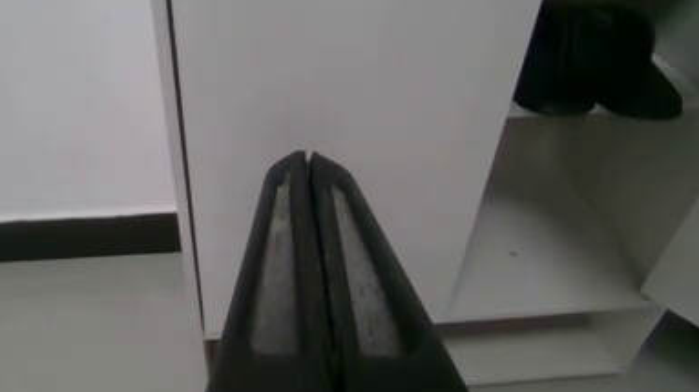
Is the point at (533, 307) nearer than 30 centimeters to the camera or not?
No

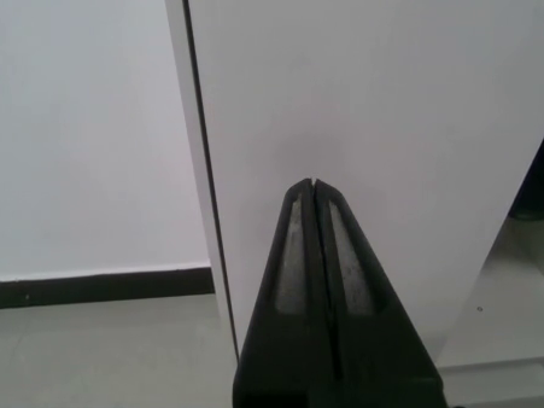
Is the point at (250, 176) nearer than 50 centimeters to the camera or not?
Yes

